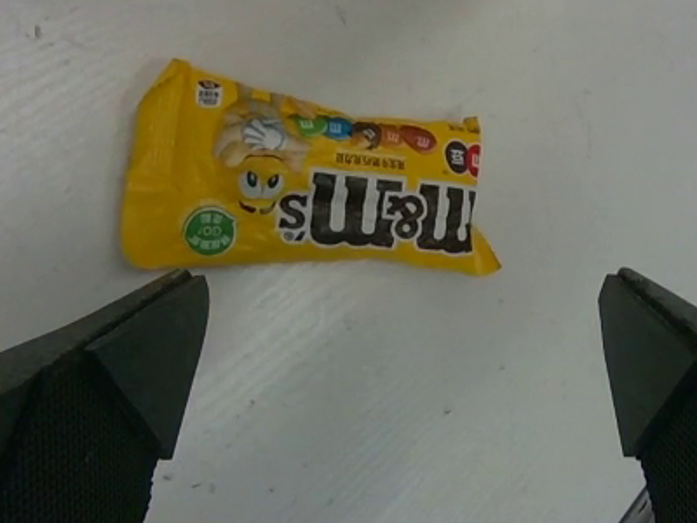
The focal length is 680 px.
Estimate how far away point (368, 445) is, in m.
0.256
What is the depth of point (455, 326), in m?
0.279
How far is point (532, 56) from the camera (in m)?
0.305
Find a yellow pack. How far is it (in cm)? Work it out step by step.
Pixel: (244, 173)
Endpoints: (130, 163), (477, 170)
Span in the image = sqrt((477 - 130)^2 + (170 - 163)^2) = 347 px
True span ≈ 12.1 cm
Depth = focal length * true span / span in the image = 680 * 12.1 / 347 = 23.7 cm
